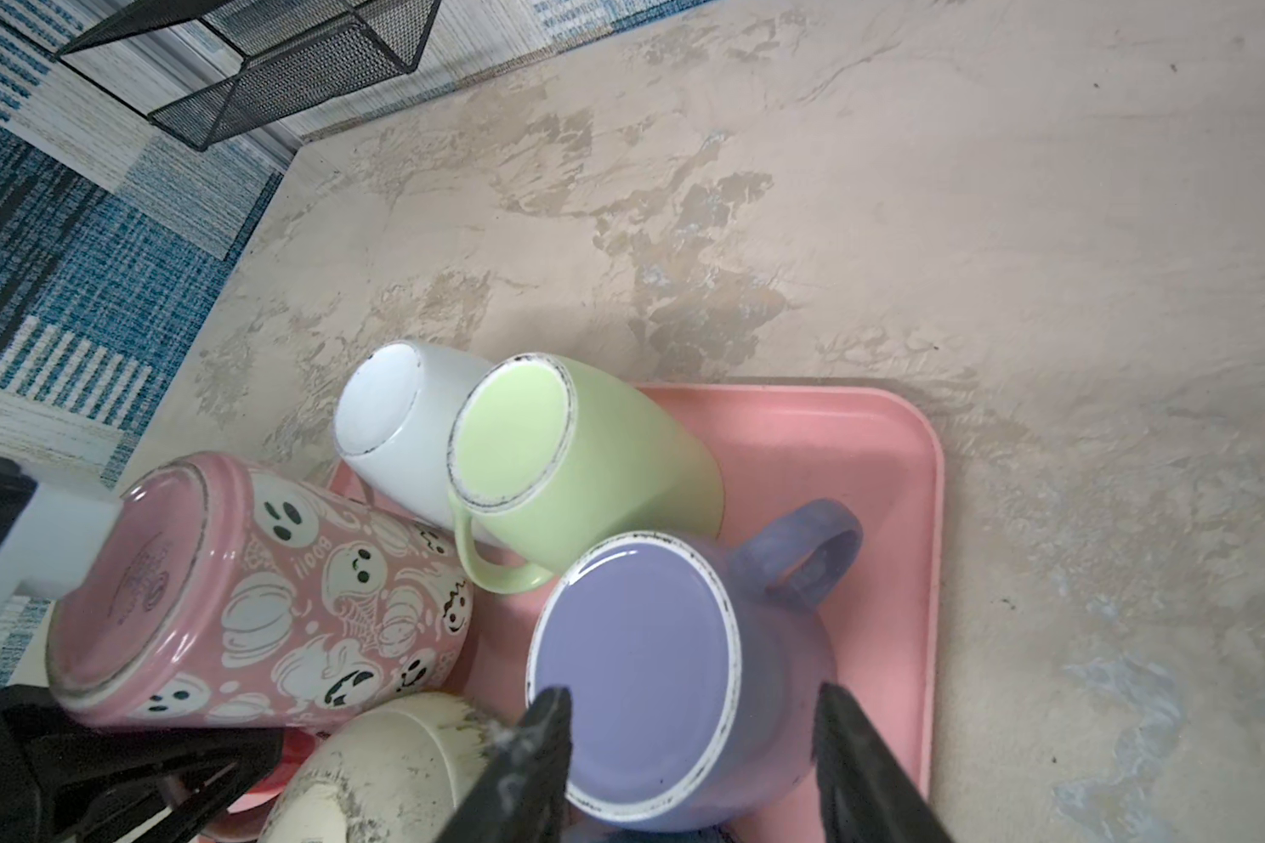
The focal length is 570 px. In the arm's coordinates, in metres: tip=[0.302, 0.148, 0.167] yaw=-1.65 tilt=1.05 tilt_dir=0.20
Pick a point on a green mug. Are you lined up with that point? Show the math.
Green mug: at (575, 465)
Spot straight below the gripper: (861, 738)
Error right in the image ≈ -0.063 m
Error up in the image ≈ 0.074 m
Image right, in the arm's axes = (cos(yaw), sin(yaw)) = (cos(-1.65), sin(-1.65)) = (-0.079, -0.997)
Image up, in the arm's axes = (-sin(yaw), cos(yaw)) = (0.997, -0.079)
Move = error right × image right + error up × image up = -0.063 × (-0.079, -0.997) + 0.074 × (0.997, -0.079) = (0.079, 0.057) m
New position = tip + move = (0.302, 0.148) + (0.079, 0.057) = (0.381, 0.205) m
Distance to move = √(0.079² + 0.057²) = 0.097 m
Lined up (within 0.02 m)? 0.097 ≥ 0.02, so no
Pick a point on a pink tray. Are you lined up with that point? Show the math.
Pink tray: at (801, 444)
Spot straight below the gripper: (861, 738)
Error right in the image ≈ -0.009 m
Error up in the image ≈ 0.113 m
Image right, in the arm's axes = (cos(yaw), sin(yaw)) = (cos(-1.65), sin(-1.65)) = (-0.079, -0.997)
Image up, in the arm's axes = (-sin(yaw), cos(yaw)) = (0.997, -0.079)
Move = error right × image right + error up × image up = -0.009 × (-0.079, -0.997) + 0.113 × (0.997, -0.079) = (0.113, 0.000) m
New position = tip + move = (0.302, 0.148) + (0.113, 0.000) = (0.415, 0.148) m
Distance to move = √(0.113² + 0.000²) = 0.113 m
Lined up (within 0.02 m)? 0.113 ≥ 0.02, so no
